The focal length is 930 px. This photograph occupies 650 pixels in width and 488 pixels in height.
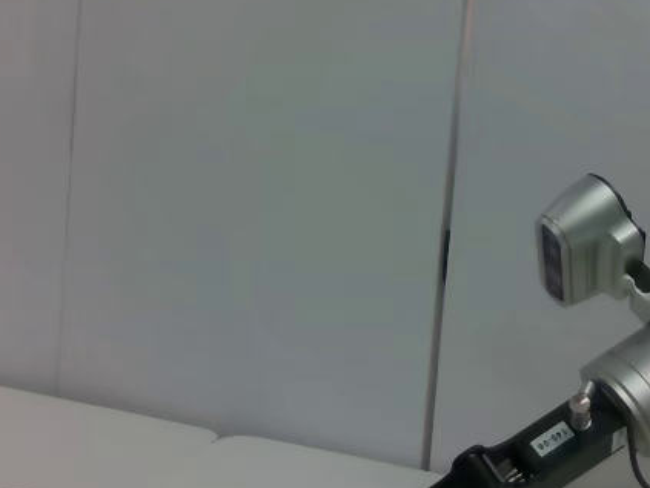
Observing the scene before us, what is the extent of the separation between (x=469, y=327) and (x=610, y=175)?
0.168m

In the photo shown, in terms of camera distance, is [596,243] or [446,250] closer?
[596,243]

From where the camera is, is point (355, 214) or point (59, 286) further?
point (59, 286)

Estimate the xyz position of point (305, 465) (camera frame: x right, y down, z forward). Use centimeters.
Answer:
(-1.7, 18.6, 78.5)

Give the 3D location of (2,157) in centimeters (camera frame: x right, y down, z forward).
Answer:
(-33.5, -9.0, 96.3)

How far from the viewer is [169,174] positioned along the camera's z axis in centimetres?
89.3

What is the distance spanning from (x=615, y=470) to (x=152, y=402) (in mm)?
427

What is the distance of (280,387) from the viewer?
863 mm

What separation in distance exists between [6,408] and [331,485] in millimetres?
338

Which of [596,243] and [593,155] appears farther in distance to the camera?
[593,155]

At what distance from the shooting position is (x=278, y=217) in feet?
2.802

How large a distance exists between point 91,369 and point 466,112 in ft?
1.479

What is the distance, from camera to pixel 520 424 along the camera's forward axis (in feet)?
2.579

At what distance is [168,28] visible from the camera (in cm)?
88.5

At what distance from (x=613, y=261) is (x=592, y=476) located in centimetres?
29.0

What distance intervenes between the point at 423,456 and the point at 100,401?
33.4cm

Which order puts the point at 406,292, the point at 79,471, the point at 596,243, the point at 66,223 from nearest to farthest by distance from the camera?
1. the point at 596,243
2. the point at 79,471
3. the point at 406,292
4. the point at 66,223

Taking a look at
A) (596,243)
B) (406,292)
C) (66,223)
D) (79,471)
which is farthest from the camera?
(66,223)

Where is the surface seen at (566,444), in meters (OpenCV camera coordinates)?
(0.128, 0.107, 0.508)

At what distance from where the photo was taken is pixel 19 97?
0.951m

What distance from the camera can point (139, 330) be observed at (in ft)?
3.003

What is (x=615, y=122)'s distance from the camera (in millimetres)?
746

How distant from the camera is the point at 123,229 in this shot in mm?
916
